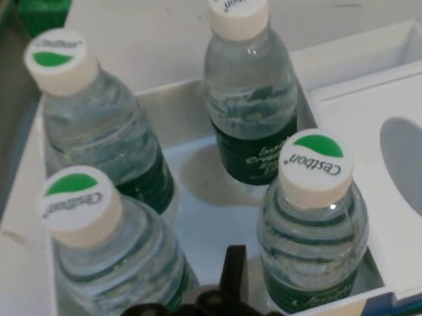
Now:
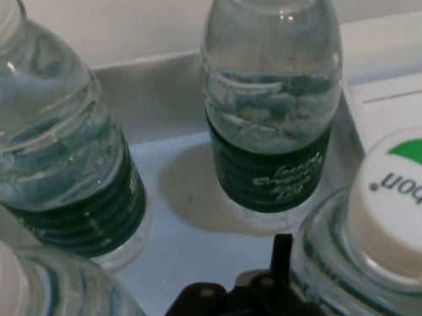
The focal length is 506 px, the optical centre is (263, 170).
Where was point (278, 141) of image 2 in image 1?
[257, 130]
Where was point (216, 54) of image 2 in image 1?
[212, 78]
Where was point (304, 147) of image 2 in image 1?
[275, 133]
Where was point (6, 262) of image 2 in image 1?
[114, 190]
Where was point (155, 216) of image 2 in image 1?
[181, 199]
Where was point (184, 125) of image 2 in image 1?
[197, 131]
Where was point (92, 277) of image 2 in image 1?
[150, 213]
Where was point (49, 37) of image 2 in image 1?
[110, 77]
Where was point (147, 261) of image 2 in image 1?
[177, 231]
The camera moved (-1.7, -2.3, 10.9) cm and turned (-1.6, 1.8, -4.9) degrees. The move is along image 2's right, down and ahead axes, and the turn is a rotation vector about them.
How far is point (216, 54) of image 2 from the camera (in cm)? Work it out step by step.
Same point in image 1: (212, 78)
Lens distortion: small
Corrected for the turn = (212, 78) rotated by (1.6, -1.8, 4.9) degrees = (204, 58)
Shift in x = 204 - 216 = -12 px
Pixels from centre = 204 - 263 = -59 px
Depth = (focal length * move right - pixels from centre * move ahead) / shift = (506 * (-1.7) - (-59) * 10.9) / (-12) = (-860.2 - (-643.1)) / (-12) = -217.1 / (-12) = 18.1 cm
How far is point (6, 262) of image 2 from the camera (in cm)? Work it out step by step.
Same point in image 1: (114, 190)
Lens distortion: small
Corrected for the turn = (114, 190) rotated by (1.6, -1.8, 4.9) degrees = (96, 162)
Shift in y = 162 - 262 = -100 px
Pixels from centre = 162 - 170 = -8 px
Depth = (focal length * move down - pixels from centre * move ahead) / shift = (506 * (-2.3) - (-8) * 10.9) / (-100) = (-1163.8 - (-87.2)) / (-100) = -1076.6 / (-100) = 10.8 cm
